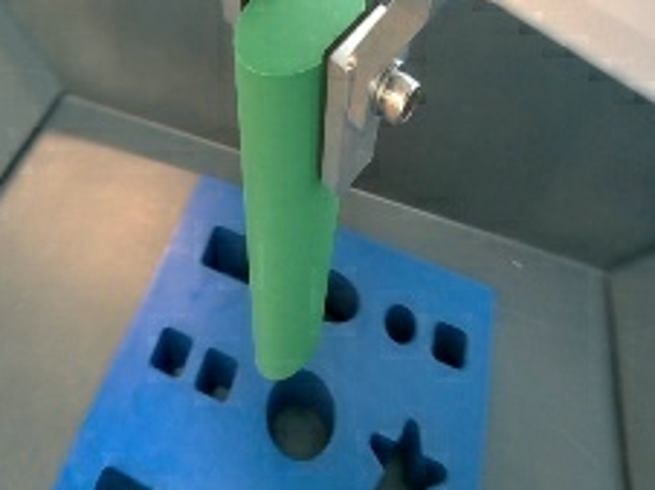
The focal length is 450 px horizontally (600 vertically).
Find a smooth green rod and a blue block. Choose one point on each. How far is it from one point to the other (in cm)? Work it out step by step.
Smooth green rod: pixel (282, 39), depth ~ 11.6 cm
Blue block: pixel (186, 468), depth ~ 26.3 cm
Gap across the image ~ 15.3 cm
Depth gap = 26.3 - 11.6 = 14.7 cm
Straight-line distance = sqrt(gap across the image**2 + depth gap**2) = sqrt(15.3**2 + 14.7**2) = 21.2 cm
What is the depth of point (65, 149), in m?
0.443
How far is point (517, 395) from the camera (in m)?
0.335
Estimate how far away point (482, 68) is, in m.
0.343
